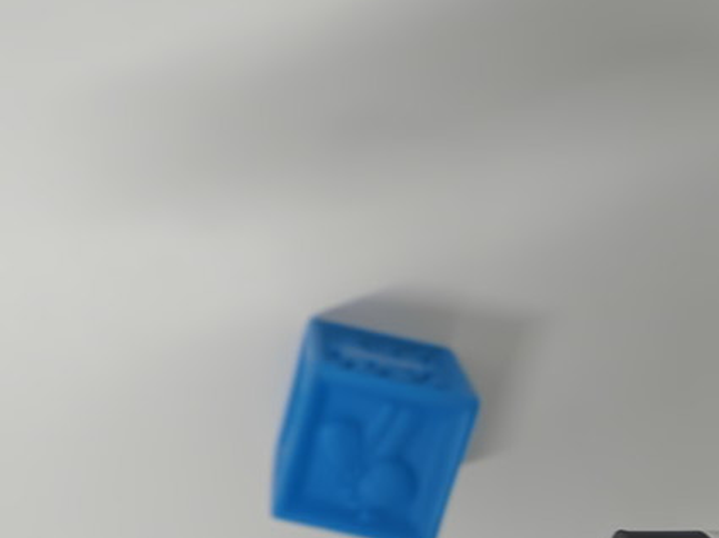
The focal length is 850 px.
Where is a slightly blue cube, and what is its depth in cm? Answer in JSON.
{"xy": [381, 413], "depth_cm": 26.5}
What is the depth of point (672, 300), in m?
0.300
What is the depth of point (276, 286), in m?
0.303
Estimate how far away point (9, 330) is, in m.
0.310
